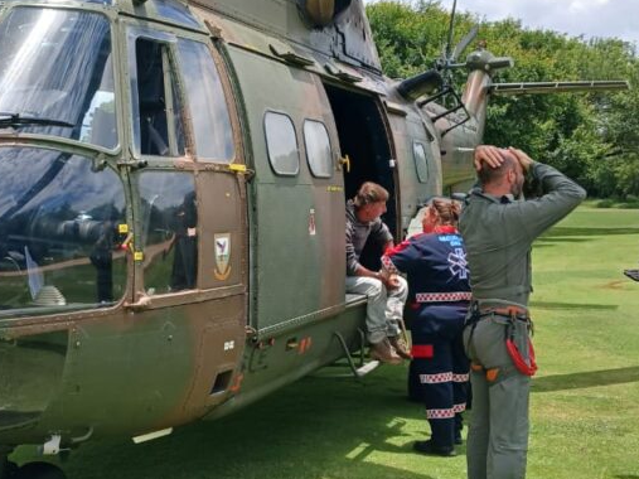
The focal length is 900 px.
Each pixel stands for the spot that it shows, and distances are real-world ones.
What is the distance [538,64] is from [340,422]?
31162mm

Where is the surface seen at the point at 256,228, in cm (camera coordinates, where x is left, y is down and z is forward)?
(37, -6, 518)

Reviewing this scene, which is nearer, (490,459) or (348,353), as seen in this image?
(490,459)

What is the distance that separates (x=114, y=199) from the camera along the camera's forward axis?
4.07m

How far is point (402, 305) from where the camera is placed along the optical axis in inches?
281

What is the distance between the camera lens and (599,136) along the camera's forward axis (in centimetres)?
4417

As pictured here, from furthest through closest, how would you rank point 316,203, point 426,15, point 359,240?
point 426,15
point 359,240
point 316,203

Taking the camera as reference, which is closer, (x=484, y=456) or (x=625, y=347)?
(x=484, y=456)

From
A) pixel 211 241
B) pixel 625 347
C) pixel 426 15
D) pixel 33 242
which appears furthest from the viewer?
pixel 426 15

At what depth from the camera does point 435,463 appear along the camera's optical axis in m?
6.37

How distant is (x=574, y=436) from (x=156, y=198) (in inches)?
164

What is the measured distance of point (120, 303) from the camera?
4.06 m

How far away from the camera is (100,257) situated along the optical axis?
398cm

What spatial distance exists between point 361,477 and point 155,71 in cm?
297

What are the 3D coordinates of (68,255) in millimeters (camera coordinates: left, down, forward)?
(1098, 70, 3866)

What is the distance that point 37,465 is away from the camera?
4534mm

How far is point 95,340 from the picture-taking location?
3.96m

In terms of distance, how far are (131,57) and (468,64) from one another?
7471 mm

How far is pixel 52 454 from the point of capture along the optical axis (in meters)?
4.16

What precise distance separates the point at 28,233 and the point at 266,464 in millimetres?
2981

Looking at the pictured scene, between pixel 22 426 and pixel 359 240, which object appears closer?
pixel 22 426

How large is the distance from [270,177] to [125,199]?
145 centimetres

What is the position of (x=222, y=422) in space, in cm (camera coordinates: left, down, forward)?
(77, 145, 717)
